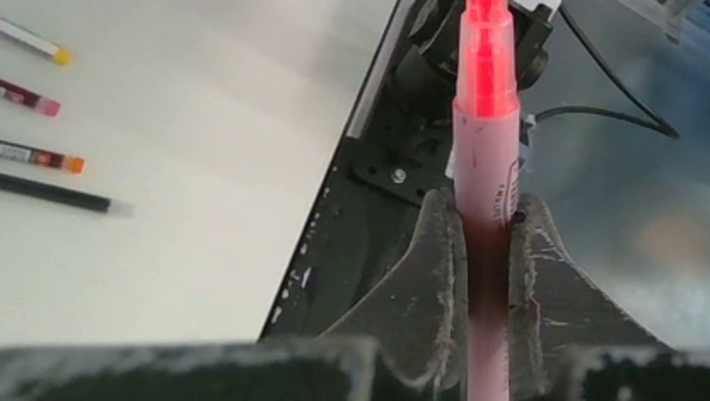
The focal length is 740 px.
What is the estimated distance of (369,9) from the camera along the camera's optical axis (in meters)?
0.629

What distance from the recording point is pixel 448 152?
1.914ft

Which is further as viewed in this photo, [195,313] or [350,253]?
[350,253]

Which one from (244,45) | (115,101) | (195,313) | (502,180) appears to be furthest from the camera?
(244,45)

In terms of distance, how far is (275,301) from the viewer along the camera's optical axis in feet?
1.641

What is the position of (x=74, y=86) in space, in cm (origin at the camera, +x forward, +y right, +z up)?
(51.2, -17.7, 7.6)

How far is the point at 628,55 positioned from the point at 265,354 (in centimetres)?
76.6

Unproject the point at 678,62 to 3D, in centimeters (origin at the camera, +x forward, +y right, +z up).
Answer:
(75.6, 35.7, 15.2)

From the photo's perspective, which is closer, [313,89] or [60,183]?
[60,183]

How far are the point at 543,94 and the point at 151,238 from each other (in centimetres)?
35.9

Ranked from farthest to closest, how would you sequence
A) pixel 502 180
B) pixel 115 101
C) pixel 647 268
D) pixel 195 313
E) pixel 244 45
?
pixel 647 268
pixel 244 45
pixel 115 101
pixel 195 313
pixel 502 180

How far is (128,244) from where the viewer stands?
48.3cm

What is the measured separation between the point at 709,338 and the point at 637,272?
0.288ft

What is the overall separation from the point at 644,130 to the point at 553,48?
0.122 metres

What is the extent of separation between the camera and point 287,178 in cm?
53.6

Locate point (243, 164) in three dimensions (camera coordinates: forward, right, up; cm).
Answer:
(53.0, -7.4, 2.6)

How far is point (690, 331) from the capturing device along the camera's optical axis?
60.3 centimetres

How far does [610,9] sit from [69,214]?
1.835 feet

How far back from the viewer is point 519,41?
1.517 ft

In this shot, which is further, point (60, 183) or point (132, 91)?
point (132, 91)

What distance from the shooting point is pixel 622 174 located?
65.1 centimetres

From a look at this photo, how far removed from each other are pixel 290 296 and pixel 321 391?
1.543ft

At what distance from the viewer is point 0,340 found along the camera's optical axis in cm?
44.2
